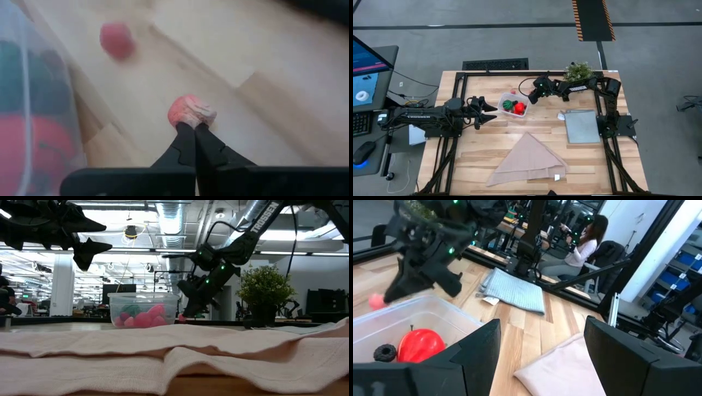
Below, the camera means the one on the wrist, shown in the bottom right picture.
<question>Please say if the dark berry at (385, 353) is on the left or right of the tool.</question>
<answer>Should be left.</answer>
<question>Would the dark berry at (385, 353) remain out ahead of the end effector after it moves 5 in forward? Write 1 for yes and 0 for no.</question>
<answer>0</answer>
